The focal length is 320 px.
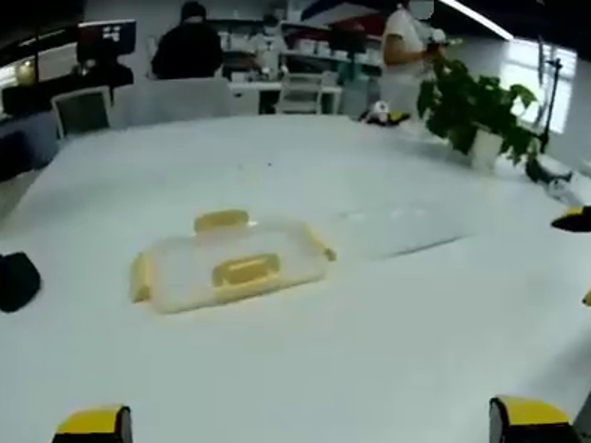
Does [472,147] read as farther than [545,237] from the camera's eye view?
Yes

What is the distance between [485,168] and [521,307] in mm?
563

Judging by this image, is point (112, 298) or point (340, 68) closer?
point (112, 298)

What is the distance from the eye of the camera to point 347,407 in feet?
0.590

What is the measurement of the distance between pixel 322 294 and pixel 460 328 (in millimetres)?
133

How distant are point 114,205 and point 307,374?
38.2 cm

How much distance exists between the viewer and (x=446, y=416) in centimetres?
17.0

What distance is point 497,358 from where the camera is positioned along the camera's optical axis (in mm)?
214

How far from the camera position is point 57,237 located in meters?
0.339

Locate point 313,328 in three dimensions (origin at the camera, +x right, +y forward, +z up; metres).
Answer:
(0.014, 0.244, -0.085)

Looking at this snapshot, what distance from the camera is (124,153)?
67.6 cm

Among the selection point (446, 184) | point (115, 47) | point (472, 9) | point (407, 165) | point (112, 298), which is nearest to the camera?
point (112, 298)

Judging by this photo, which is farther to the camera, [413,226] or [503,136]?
[503,136]

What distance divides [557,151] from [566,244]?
187.94 inches

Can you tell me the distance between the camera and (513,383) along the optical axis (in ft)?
0.619

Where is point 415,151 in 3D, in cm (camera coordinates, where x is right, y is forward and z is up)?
(33.0, 83.0, 20.1)

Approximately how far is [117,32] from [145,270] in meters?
2.938

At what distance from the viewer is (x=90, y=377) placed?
0.177m

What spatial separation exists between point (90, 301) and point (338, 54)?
5031mm

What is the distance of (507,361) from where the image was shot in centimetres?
21.0

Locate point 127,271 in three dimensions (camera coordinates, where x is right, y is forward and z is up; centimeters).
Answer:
(-17.3, 29.1, -4.7)

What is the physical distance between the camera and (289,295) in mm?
278

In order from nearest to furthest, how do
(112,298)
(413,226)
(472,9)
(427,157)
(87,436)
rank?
(87,436), (112,298), (413,226), (427,157), (472,9)
